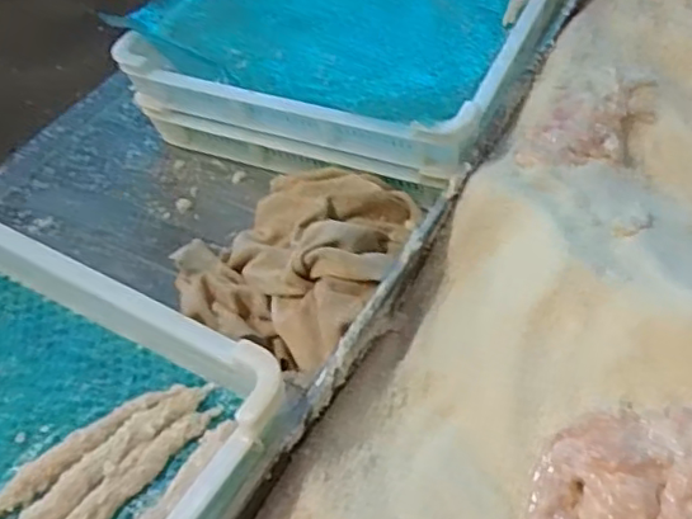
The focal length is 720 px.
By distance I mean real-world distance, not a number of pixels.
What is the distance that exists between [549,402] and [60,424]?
0.355 metres

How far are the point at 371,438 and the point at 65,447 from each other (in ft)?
0.688

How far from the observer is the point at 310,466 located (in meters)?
0.526

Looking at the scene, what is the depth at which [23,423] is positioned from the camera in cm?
58.1

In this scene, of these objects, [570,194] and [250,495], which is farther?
[570,194]

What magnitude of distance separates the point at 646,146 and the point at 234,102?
413mm

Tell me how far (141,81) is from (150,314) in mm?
302

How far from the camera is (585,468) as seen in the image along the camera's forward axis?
471 mm

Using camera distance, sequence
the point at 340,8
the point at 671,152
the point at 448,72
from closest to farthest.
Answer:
the point at 671,152 → the point at 448,72 → the point at 340,8

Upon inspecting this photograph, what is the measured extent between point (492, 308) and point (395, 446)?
130 mm

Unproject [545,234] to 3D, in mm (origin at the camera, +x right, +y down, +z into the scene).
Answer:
(161, -20, 562)

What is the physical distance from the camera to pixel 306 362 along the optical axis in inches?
23.65

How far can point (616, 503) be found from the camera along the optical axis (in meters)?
0.452

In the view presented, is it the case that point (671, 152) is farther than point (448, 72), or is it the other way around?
point (448, 72)

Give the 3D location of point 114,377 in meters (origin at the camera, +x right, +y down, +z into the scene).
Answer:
(-0.170, 0.088, 0.594)

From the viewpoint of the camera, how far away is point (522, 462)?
1.697ft

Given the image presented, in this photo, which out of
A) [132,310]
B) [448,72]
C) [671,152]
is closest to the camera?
[132,310]

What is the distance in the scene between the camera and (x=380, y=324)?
587 millimetres

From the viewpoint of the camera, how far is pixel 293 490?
523mm

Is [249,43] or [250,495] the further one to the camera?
[249,43]

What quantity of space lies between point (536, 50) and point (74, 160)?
53.7 centimetres

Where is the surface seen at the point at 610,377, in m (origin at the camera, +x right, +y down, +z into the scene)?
(0.193, 0.087, 0.509)

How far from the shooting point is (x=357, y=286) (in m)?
0.604
